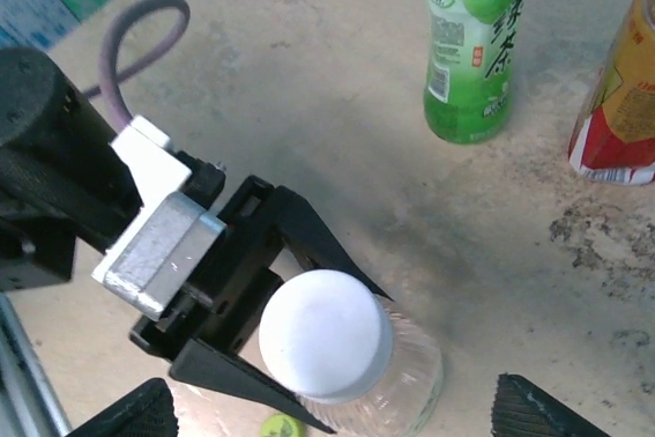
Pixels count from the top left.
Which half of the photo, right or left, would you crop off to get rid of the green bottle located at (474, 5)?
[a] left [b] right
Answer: [b]
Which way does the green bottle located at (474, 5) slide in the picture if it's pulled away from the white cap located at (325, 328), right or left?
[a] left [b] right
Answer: [b]
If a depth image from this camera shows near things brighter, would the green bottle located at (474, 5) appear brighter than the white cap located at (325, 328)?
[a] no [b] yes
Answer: [a]
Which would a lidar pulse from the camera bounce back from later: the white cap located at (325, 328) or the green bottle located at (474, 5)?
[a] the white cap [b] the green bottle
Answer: [b]
